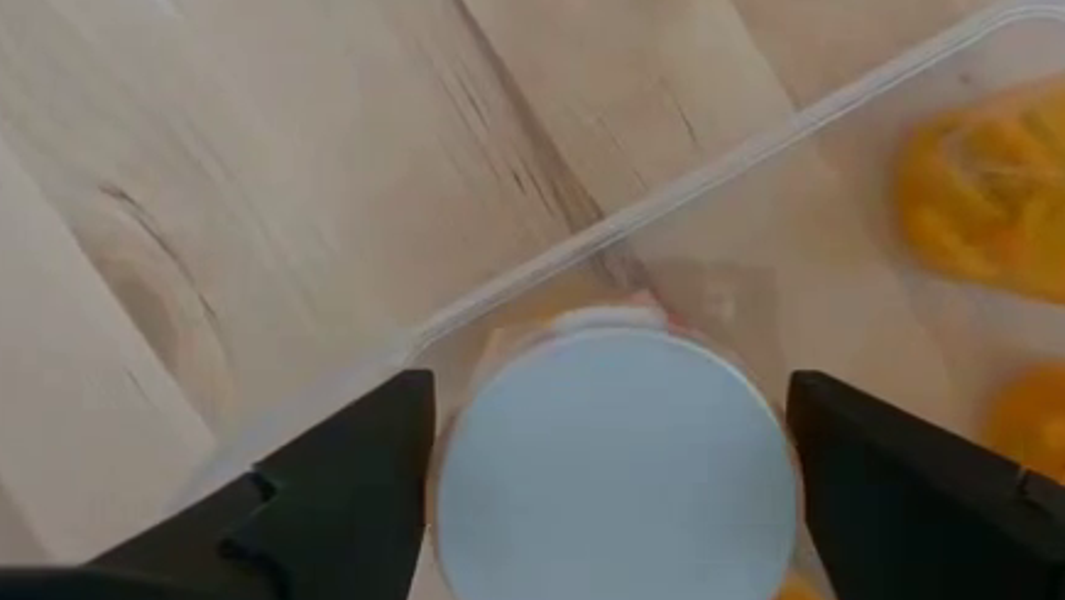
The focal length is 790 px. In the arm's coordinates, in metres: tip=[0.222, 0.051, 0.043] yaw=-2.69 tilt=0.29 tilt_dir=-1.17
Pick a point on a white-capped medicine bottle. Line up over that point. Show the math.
White-capped medicine bottle: at (615, 498)
Where the gripper would land: (621, 397)
Error right in the picture ≈ -0.004 m
Error up in the picture ≈ -0.005 m
Picture right, in the arm's axes = (cos(yaw), sin(yaw)) = (cos(-2.69), sin(-2.69)) = (-0.900, -0.436)
Picture up, in the arm's axes = (-sin(yaw), cos(yaw)) = (0.436, -0.900)
Move = error right * picture right + error up * picture up = -0.004 * (-0.900, -0.436) + (-0.005) * (0.436, -0.900) = (0.001, 0.006) m
New position = tip + move = (0.222, 0.051) + (0.001, 0.006) = (0.223, 0.057) m
Length of the move = sqrt(0.001^2 + 0.006^2) = 0.006 m
Lined up before moving (within 0.02 m)? 0.006 < 0.02, so yes
